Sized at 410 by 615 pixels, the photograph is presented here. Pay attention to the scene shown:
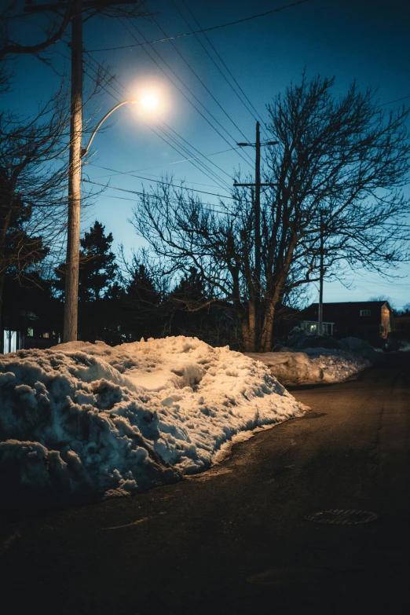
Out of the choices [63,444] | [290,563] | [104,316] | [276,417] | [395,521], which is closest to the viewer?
[290,563]

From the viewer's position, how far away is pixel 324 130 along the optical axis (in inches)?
886

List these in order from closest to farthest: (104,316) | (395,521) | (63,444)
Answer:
(395,521) < (63,444) < (104,316)

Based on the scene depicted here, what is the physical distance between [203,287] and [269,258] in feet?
9.81

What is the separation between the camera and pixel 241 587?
11.6 feet

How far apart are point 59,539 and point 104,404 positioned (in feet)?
7.71

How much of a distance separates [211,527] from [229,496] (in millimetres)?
990

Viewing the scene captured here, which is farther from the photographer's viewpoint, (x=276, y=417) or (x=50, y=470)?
(x=276, y=417)

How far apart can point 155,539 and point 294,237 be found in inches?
769

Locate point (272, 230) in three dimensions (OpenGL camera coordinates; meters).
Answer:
(2.81, 3.23, -23.55)

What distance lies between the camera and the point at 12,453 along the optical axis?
218 inches

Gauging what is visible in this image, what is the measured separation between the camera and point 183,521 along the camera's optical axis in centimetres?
497

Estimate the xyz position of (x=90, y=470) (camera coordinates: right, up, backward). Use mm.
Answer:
(-1189, -1700, -5848)

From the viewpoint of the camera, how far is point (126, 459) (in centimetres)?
619

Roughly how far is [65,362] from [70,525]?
8.62 ft

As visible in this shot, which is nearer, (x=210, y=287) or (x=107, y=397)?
(x=107, y=397)

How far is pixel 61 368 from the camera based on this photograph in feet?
22.7

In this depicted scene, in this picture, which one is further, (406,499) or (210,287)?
(210,287)

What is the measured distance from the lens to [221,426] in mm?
8594

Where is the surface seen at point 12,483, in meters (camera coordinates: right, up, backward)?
(-1.85, -1.68, -5.38)

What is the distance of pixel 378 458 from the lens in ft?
23.7

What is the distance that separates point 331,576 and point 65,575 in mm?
1785

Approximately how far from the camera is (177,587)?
3586 mm
